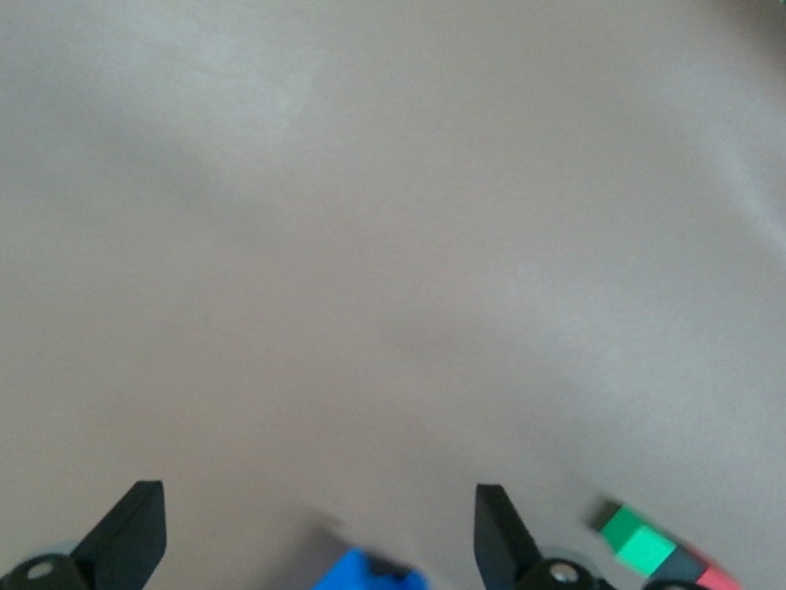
sideways and vertical correction to aim the gripper at the green cube located at (635, 540)? Use centimetres. Round it.
Answer: Adjust 24 centimetres right and 15 centimetres down.
If the end effector travels 60 centimetres straight along where it's pointed, does it stop short of the green cube located at (635, 540)?
Answer: No.
